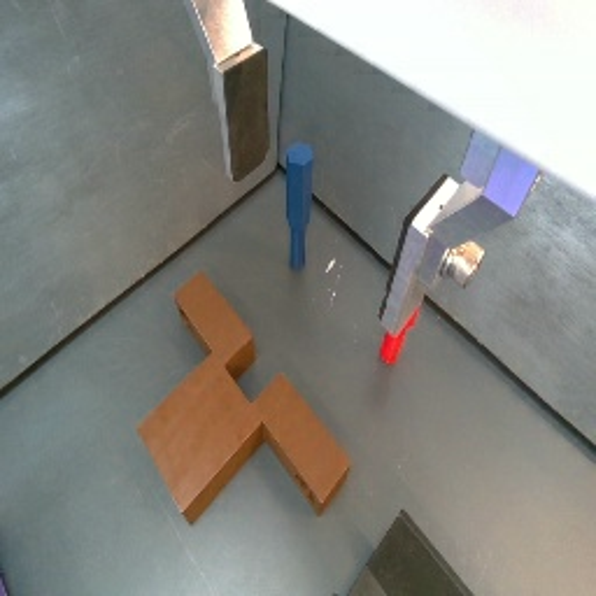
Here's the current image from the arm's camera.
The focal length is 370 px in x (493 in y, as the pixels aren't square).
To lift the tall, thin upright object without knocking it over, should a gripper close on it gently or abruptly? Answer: Gently
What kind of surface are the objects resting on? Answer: A smooth grey floor
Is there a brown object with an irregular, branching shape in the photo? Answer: Yes, there is
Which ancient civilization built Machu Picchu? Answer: The Inca
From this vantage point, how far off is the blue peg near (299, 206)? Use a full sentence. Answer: The distance between the lens and the blue peg near (299, 206) is 316 millimetres.
